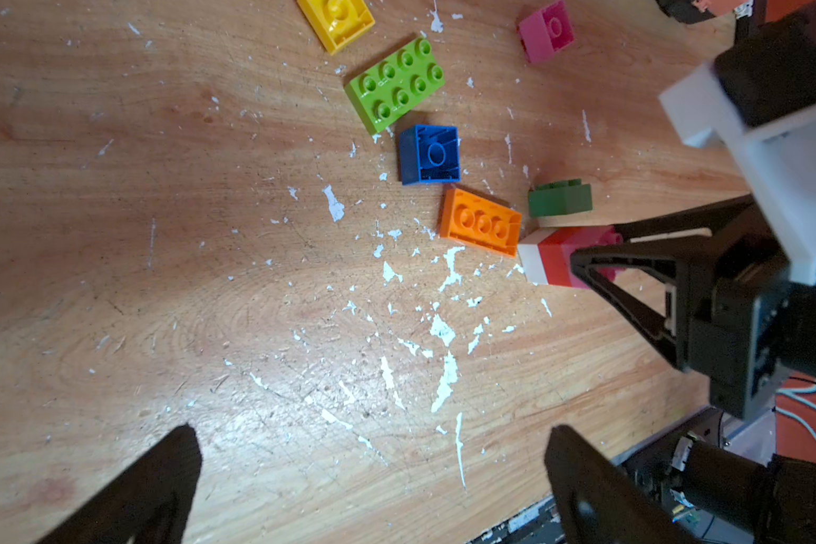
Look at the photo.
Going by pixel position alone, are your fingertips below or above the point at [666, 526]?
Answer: In the frame, the fingertips are above the point at [666, 526].
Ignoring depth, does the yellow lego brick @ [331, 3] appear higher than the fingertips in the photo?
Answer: Yes.
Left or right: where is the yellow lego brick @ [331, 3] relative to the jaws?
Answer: Left, no doubt.
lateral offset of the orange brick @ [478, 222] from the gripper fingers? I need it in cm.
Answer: Looks like 7.4 centimeters to the right.
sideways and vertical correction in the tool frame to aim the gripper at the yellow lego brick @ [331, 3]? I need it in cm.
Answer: The gripper should go 2.2 centimeters to the left and 11.0 centimeters up.
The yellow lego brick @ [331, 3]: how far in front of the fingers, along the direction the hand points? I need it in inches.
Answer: 6.6 inches more.
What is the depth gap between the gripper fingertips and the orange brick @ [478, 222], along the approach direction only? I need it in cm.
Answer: The orange brick @ [478, 222] is 16.0 centimeters ahead.
